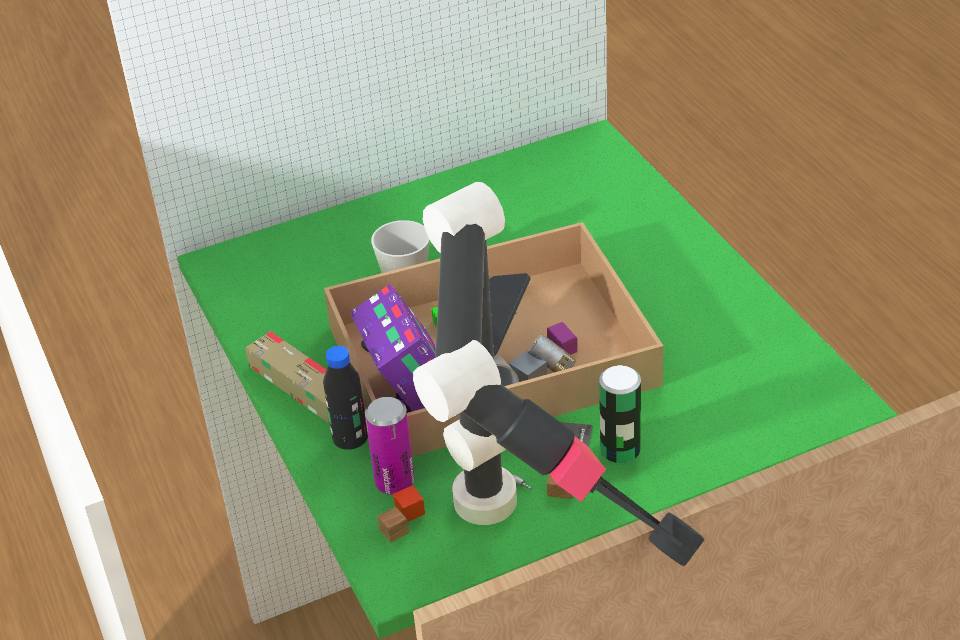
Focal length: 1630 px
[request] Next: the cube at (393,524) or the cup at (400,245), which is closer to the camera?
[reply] cube
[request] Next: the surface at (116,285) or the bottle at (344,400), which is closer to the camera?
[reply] bottle at (344,400)
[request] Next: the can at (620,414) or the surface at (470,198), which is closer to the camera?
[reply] surface at (470,198)
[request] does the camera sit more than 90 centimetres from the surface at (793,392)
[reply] Yes.
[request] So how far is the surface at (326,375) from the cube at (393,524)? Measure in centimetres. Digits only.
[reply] 22
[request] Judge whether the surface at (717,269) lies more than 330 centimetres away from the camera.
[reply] No.
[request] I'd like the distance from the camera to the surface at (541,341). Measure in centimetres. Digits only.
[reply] 225
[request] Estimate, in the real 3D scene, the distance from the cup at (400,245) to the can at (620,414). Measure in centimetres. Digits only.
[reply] 53
